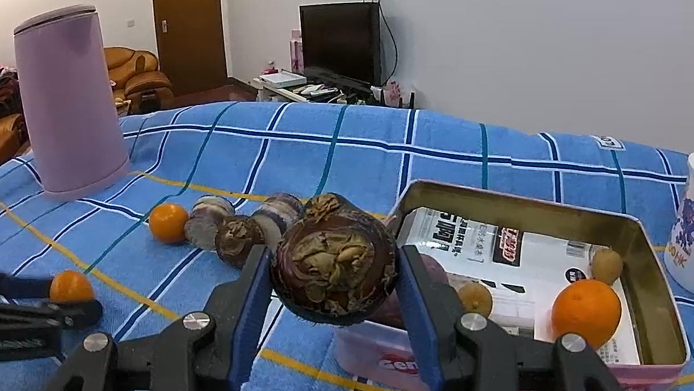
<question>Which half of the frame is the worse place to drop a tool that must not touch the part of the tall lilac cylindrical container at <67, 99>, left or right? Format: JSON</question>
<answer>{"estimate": "left"}</answer>
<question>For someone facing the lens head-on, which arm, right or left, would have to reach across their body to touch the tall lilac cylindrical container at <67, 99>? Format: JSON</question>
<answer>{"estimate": "left"}</answer>
